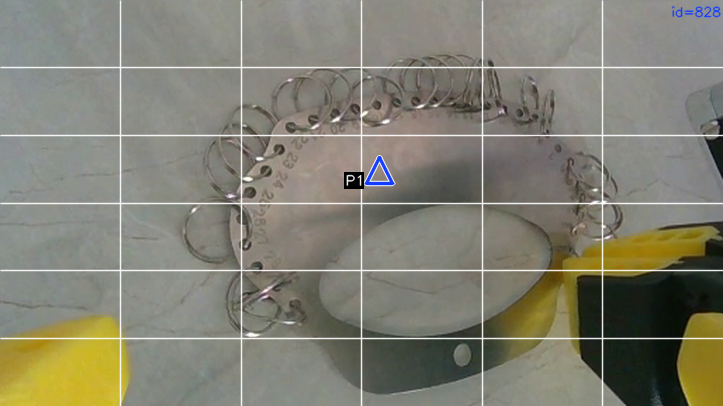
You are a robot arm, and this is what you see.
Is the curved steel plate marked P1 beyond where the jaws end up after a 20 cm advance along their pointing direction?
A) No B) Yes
A) No
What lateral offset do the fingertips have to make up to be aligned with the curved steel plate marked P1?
left: 0.8 cm
